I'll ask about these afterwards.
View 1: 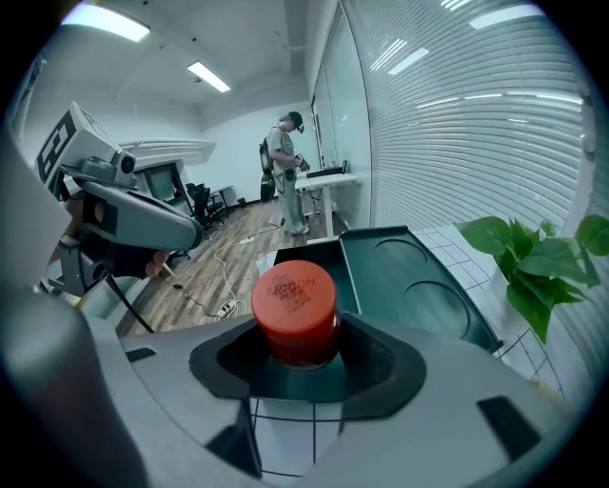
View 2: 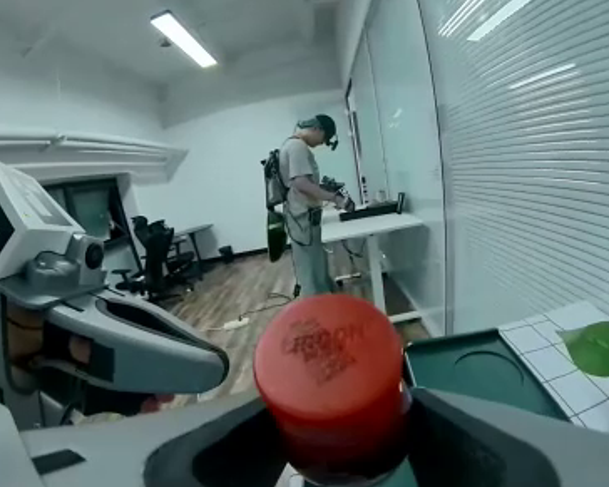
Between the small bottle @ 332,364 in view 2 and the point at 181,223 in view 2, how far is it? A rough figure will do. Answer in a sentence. The small bottle @ 332,364 in view 2 lies at a distance from the point at 181,223 in view 2 of about 4.9 m.
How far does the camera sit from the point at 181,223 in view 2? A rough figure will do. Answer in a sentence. In camera coordinates, the point at 181,223 in view 2 has a depth of 4.4 m.
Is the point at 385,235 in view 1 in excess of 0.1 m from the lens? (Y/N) Y
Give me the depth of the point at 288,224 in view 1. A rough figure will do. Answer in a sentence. The point at 288,224 in view 1 sits 2.1 m from the camera.
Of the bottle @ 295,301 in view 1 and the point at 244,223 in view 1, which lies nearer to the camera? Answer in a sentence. Between the bottle @ 295,301 in view 1 and the point at 244,223 in view 1, the lens is nearest to the bottle @ 295,301 in view 1.
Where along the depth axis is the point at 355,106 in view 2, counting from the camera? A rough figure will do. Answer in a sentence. Seen from the camera, the point at 355,106 in view 2 lies at a depth of 3.0 m.
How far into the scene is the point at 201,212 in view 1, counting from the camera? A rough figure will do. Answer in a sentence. The estimated depth of the point at 201,212 in view 1 from the camera is 2.4 m.
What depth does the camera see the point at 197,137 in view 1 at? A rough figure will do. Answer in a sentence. Seen from the camera, the point at 197,137 in view 1 lies at a depth of 2.9 m.
